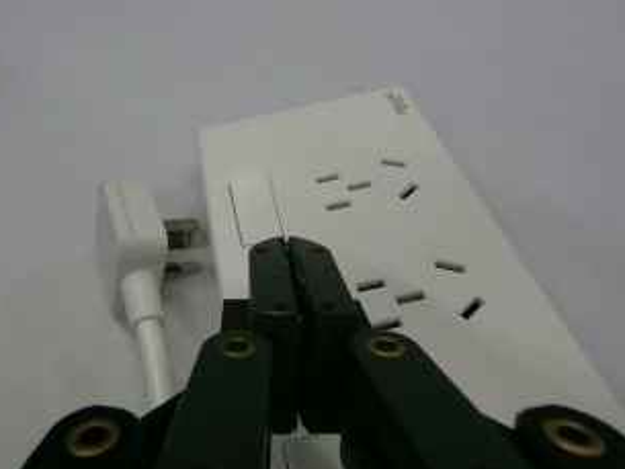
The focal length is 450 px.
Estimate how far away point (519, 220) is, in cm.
16.1
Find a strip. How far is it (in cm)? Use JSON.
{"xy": [386, 205], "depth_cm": 14.1}
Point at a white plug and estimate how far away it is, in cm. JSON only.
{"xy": [130, 240], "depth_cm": 13.3}
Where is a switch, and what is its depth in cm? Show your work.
Location: (253, 209)
Opposite edges: (235, 214), (275, 204)
Span in pixels = √((275 − 235)² + (214 − 204)²) = 41 px
True span ≈ 1.3 cm
Distance = focal length × true span / span in pixels = 450 × 1.3 / 41 = 14.3 cm
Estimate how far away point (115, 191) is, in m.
0.147
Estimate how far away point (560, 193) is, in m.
0.165
